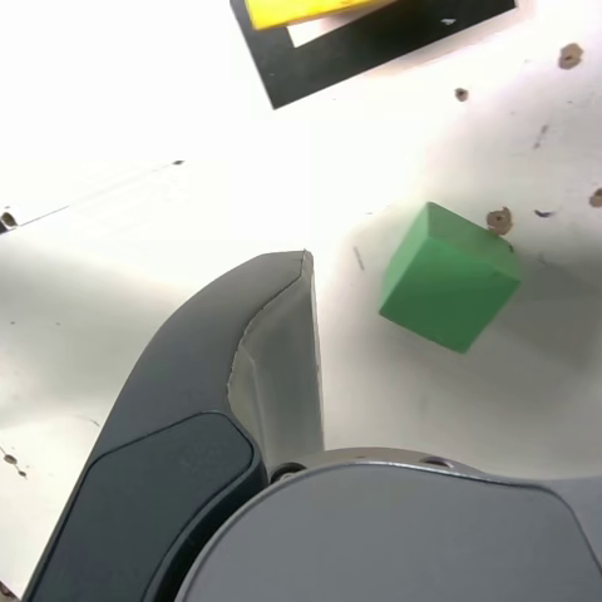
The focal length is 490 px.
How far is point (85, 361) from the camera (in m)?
0.309
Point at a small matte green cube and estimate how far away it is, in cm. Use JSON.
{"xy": [453, 272], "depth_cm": 18.4}
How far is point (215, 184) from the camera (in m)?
0.229
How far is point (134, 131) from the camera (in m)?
0.224
